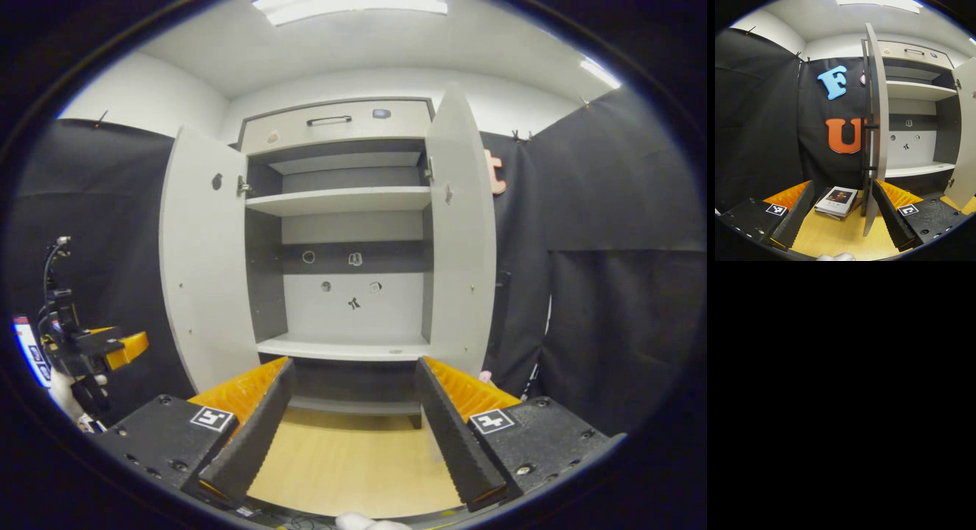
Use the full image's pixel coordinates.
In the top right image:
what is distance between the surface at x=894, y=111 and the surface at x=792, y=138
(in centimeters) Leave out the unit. 71.8
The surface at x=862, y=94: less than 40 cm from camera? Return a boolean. False
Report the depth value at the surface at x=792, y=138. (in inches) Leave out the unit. 30.5
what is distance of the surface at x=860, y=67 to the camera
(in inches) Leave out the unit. 33.3
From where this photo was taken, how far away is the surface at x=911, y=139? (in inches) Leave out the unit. 25.4
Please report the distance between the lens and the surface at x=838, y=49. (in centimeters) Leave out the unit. 106.5
